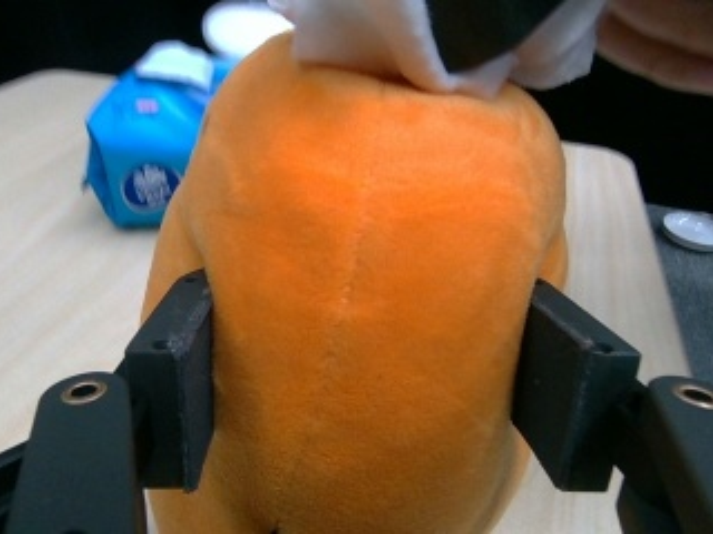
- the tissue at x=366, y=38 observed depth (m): 0.07
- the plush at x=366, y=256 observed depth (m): 0.07
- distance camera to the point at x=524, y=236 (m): 0.08
